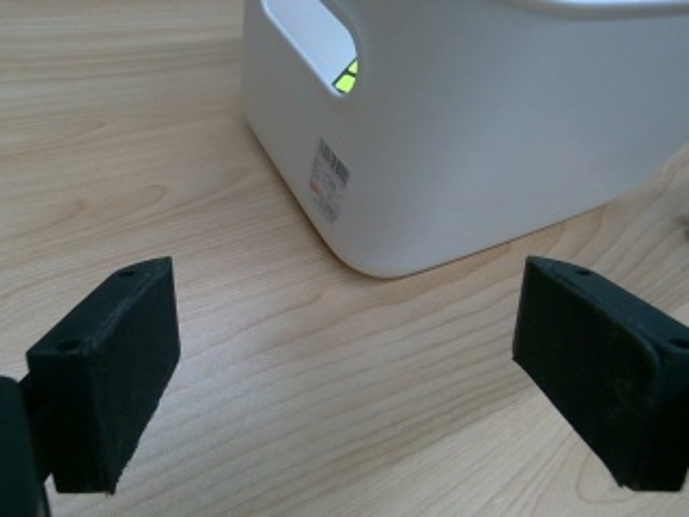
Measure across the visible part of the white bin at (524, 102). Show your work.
Actual size ≈ 23.7 cm
Edges: (259, 137), (687, 137)
Size in the image = 687 - 259 = 428 px
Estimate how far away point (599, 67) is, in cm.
15.4
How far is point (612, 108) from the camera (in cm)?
18.4
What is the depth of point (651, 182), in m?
0.35
